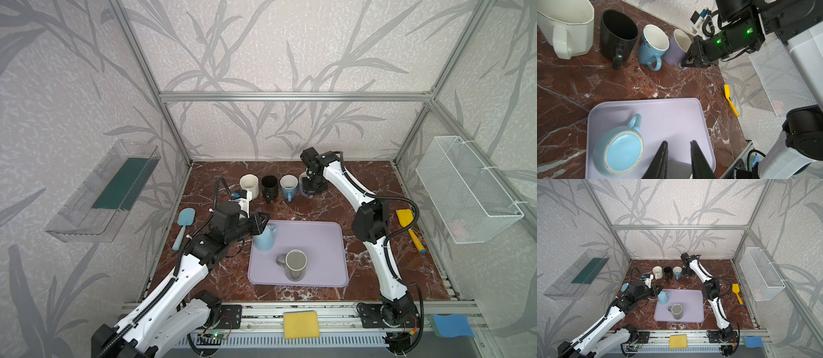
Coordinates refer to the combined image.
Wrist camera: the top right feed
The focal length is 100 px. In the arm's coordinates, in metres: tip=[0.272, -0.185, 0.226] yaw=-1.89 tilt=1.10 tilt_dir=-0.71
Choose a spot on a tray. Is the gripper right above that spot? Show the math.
Tray: pixel (668, 111)
Spot straight below the gripper: (639, 147)
Error right in the picture ≈ 0.115 m
Error up in the picture ≈ 0.104 m
Picture right, in the arm's axes = (cos(yaw), sin(yaw)) = (cos(-1.89), sin(-1.89)) = (-0.314, -0.949)
Picture up, in the arm's axes = (-sin(yaw), cos(yaw)) = (0.949, -0.314)
Move = error right · picture right + error up · picture up = 0.115 · (-0.314, -0.949) + 0.104 · (0.949, -0.314) = (0.063, -0.142) m
Goal = tip + move = (0.272, -0.185) + (0.063, -0.142) = (0.335, -0.327) m
Length of the move = √(0.063² + (-0.142)²) = 0.155 m
Lined up (within 0.02 m)? 0.155 ≥ 0.02, so no
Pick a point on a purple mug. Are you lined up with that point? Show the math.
Purple mug: pixel (676, 51)
Spot straight below the gripper: (639, 147)
Error right in the picture ≈ 0.067 m
Error up in the picture ≈ 0.251 m
Picture right, in the arm's axes = (cos(yaw), sin(yaw)) = (cos(-1.89), sin(-1.89)) = (-0.314, -0.949)
Picture up, in the arm's axes = (-sin(yaw), cos(yaw)) = (0.949, -0.314)
Move = error right · picture right + error up · picture up = 0.067 · (-0.314, -0.949) + 0.251 · (0.949, -0.314) = (0.217, -0.142) m
Goal = tip + move = (0.272, -0.185) + (0.217, -0.142) = (0.489, -0.327) m
Length of the move = √(0.217² + (-0.142)²) = 0.259 m
Lined up (within 0.02 m)? 0.259 ≥ 0.02, so no
